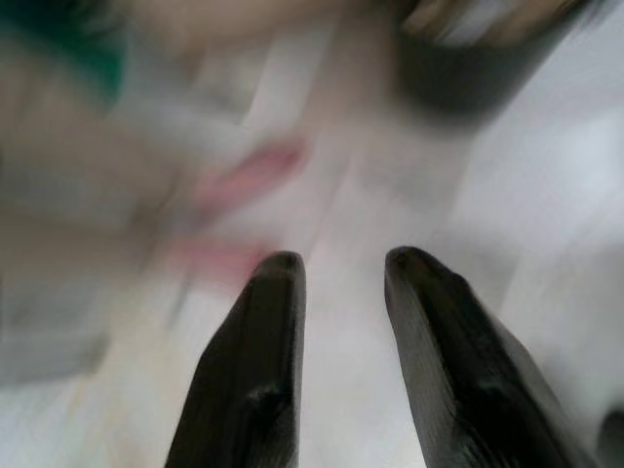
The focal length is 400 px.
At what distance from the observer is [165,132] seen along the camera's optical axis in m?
0.840

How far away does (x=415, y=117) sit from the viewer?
75.2cm

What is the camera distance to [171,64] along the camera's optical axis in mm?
867

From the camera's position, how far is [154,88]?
866 mm

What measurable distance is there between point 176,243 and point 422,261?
26.94 inches

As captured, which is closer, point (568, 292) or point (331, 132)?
point (568, 292)

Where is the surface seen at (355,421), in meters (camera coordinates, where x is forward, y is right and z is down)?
(0.628, 0.068, 0.301)

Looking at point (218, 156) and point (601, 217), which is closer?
point (601, 217)

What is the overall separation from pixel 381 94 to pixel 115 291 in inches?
26.17

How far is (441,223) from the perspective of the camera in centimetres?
66.6

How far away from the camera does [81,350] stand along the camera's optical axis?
0.794 meters

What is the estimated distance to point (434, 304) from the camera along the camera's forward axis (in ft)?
0.232

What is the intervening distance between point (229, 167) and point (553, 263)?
603 mm

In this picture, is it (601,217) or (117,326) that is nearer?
(601,217)

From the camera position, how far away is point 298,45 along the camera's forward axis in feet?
2.710

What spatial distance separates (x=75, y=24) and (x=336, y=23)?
21.29 inches

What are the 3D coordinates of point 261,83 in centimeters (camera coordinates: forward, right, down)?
(82.0, -10.5, -31.0)

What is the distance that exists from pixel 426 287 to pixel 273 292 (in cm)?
2.9

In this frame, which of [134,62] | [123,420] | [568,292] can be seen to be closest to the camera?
[568,292]

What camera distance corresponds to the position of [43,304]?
823 mm

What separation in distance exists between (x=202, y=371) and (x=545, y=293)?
0.676 metres

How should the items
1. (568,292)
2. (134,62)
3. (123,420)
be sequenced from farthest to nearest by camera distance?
(134,62) → (123,420) → (568,292)

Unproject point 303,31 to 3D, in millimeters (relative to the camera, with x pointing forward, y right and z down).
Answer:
(831, -19, -424)
